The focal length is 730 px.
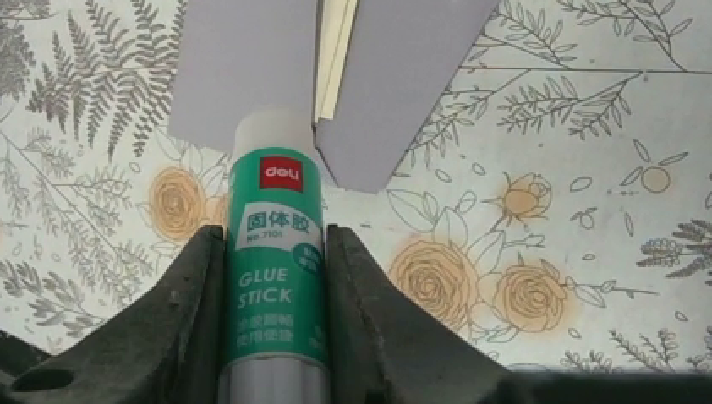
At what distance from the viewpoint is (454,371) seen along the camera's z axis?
7.9 cm

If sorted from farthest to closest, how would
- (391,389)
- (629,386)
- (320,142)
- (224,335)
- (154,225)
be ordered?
1. (154,225)
2. (320,142)
3. (224,335)
4. (391,389)
5. (629,386)

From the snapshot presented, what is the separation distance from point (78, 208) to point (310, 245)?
12.88 inches

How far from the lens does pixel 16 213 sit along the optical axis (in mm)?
451

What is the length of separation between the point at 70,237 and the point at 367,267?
1.161ft

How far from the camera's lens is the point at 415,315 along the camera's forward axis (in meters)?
0.099

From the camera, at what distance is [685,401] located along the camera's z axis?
35 mm

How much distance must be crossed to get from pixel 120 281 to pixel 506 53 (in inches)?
9.77

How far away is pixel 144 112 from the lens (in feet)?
1.278

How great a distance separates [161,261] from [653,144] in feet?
0.816

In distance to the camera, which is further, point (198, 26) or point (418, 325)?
point (198, 26)

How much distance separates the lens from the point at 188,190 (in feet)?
1.241

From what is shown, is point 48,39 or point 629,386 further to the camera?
point 48,39

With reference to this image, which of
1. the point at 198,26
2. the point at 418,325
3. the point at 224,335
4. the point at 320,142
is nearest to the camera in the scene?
the point at 418,325

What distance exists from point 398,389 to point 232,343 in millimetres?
55

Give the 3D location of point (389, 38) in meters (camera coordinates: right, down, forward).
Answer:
(0.014, -0.071, 0.315)

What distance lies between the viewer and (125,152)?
1.309 feet

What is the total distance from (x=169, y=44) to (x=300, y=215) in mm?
269

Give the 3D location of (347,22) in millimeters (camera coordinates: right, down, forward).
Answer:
(-5, -80, 323)

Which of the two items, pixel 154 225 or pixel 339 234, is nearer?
pixel 339 234

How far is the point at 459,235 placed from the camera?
30.8cm

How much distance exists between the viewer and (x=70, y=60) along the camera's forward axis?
1.362 feet

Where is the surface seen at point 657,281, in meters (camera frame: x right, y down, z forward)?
(0.106, 0.028, 0.274)
